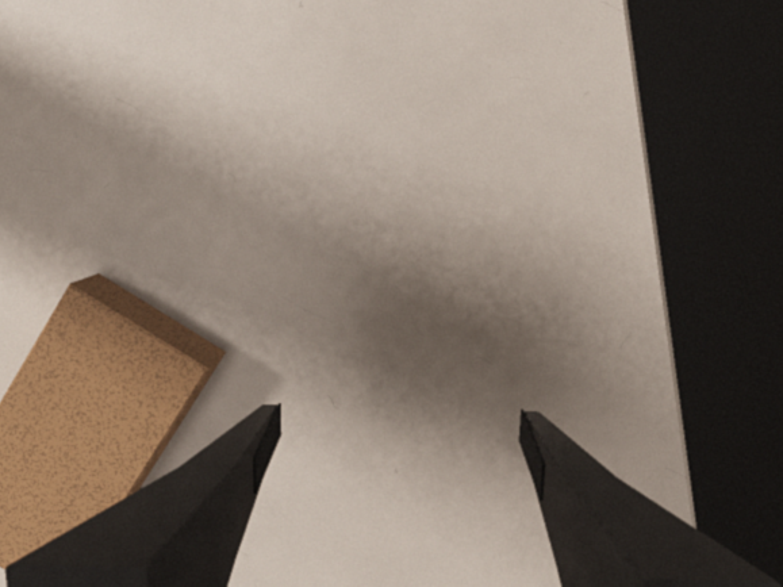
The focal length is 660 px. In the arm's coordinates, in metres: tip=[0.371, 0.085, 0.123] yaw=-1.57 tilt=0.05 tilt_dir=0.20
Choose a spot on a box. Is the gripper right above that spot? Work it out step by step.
Box: at (85, 415)
Spot straight below the gripper: (404, 353)
Gap right in the picture ≈ -0.100 m
Gap up in the picture ≈ -0.017 m
Picture right, in the arm's axes = (cos(yaw), sin(yaw)) = (cos(-1.57), sin(-1.57)) = (0.001, -1.000)
Picture up, in the arm's axes = (-sin(yaw), cos(yaw)) = (1.000, 0.001)
Move = gap right * picture right + gap up * picture up = -0.100 * (0.001, -1.000) + (-0.017) * (1.000, 0.001) = (-0.017, 0.100) m
Target = tip + move = (0.371, 0.085) + (-0.017, 0.100) = (0.354, 0.185) m
Length of the move = sqrt((-0.017)^2 + 0.100^2) = 0.101 m
Lined up (within 0.02 m)? 0.101 >= 0.02, so no
